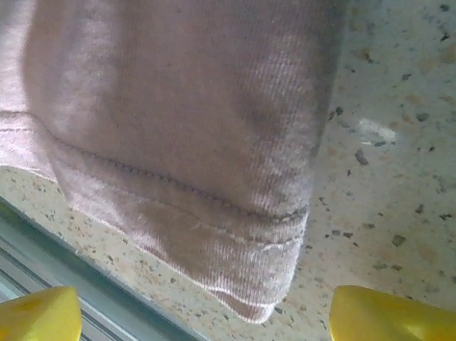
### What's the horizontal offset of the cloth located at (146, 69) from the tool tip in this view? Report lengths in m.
0.014m to the left

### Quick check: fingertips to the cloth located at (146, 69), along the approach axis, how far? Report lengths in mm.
23mm

